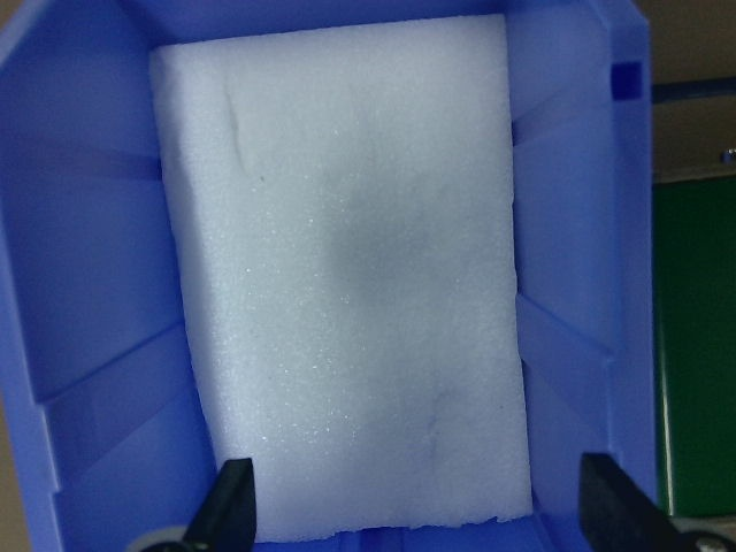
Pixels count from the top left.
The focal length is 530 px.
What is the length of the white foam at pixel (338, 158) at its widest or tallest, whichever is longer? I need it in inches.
9.9 inches.
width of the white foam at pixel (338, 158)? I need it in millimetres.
166 millimetres.
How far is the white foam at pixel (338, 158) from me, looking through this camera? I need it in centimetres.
26.0 centimetres.
